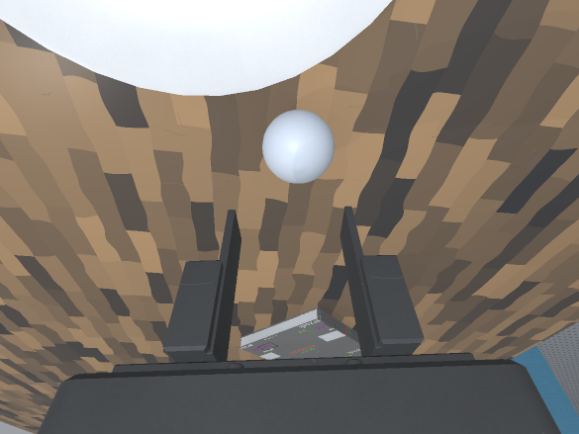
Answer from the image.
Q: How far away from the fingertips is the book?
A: 29.3 centimetres
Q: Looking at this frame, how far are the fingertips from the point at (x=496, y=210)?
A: 19.8 centimetres
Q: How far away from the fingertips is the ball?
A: 4.2 centimetres
